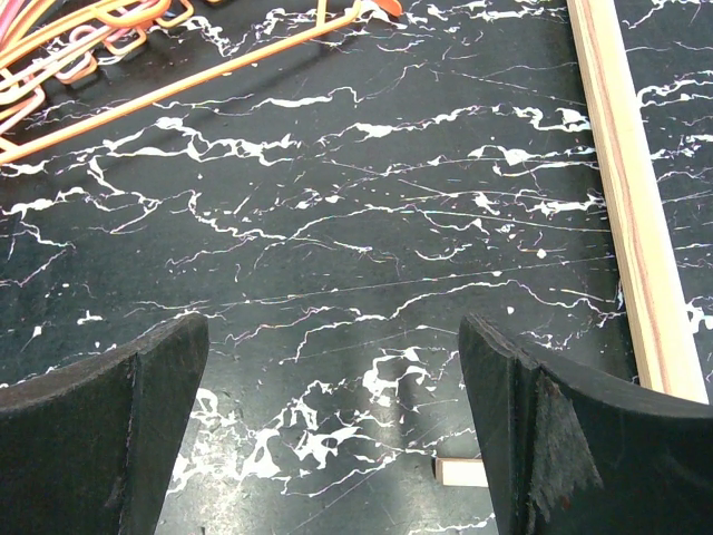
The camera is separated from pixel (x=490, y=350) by 11.6 centimetres.
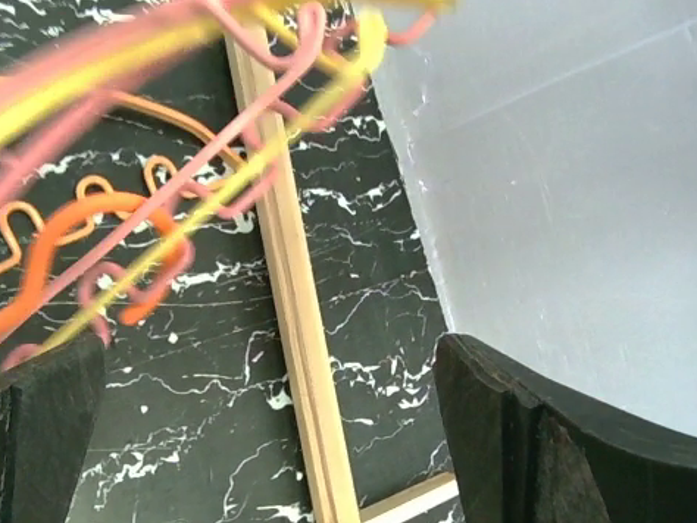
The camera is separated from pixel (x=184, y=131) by 40.7 centimetres.
